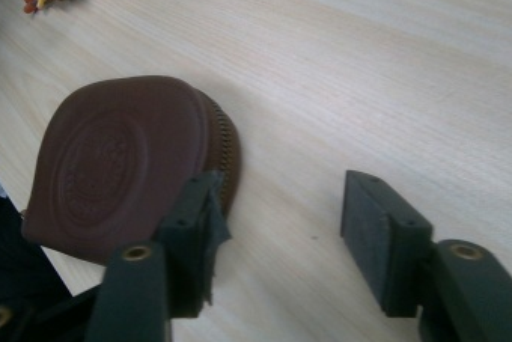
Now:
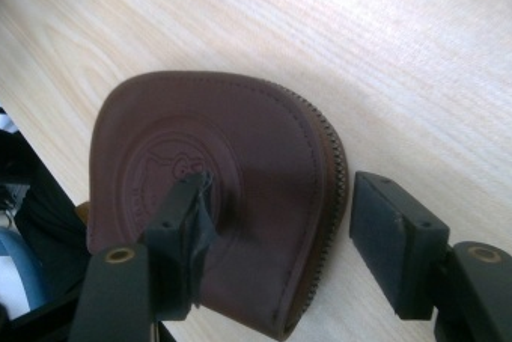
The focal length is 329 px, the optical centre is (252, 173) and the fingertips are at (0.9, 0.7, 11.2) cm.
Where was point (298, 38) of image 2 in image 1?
[207, 61]
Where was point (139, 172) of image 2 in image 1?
[75, 157]
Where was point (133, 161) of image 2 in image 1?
[71, 150]
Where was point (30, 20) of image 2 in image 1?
[11, 69]
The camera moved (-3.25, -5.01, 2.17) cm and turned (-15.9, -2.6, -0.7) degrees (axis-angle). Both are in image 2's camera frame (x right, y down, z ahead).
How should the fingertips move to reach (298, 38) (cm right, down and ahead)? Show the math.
Match in image 1: (207, 61)
Lens distortion: small
With the camera's turn undone = (207, 61) rotated by (15.9, 2.6, 0.7) degrees = (219, -54)
Shift in y = -54 − 38 = -92 px
Pixels from centre = -54 − 173 = -227 px
Depth = (focal length × move down − pixels from centre × move ahead) ÷ shift = (329 × (-5.01) − (-227) × 2.17) ÷ (-92) = (-1648.29 − (-492.59)) ÷ (-92) = -1155.7 ÷ (-92) = 12.6 cm
Right of the camera = (x − centre x) × depth ÷ focal length = (298 − 252) × 12.6 ÷ 329 = 1.8 cm
Down from the camera = (y − centre y) × depth ÷ focal length = (38 − 173) × 12.6 ÷ 329 = -5.2 cm
From the fingertips = (right, down, depth) − fingertips = (1.8, -5.2, 12.6) − (0.9, 0.7, 11.2) = (0.9, -5.9, 1.4) cm
Between the fingers? no
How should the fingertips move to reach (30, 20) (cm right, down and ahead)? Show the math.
Match in image 1: (11, 69)
Lens distortion: small
With the camera's turn undone = (11, 69) rotated by (15.9, 2.6, 0.7) degrees = (4, -42)
Shift in y = -42 − 20 = -62 px
Pixels from centre = -42 − 173 = -215 px
Depth = (focal length × move down − pixels from centre × move ahead) ÷ shift = (329 × (-5.01) − (-215) × 2.17) ÷ (-62) = (-1648.29 − (-466.55)) ÷ (-62) = -1181.74 ÷ (-62) = 19.1 cm
Right of the camera ≈ -13.1 cm
Down from the camera ≈ -8.9 cm
From the fingertips = (right, down, depth) − fingertips = (-13.1, -8.9, 19.1) − (0.9, 0.7, 11.2) = (-14.0, -9.6, 7.9) cm
Between the fingers? no
